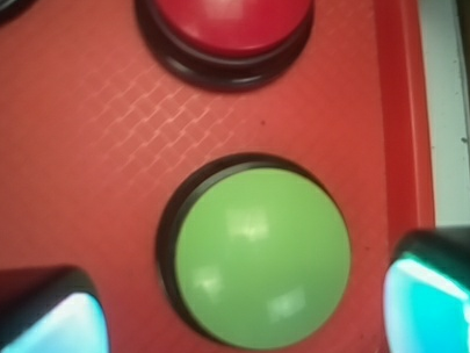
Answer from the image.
is the green button over 40 mm wide
Answer:
Yes.
I'm trying to tell which is farther from the camera, the green button or the orange tray.
Answer:
The orange tray is farther.
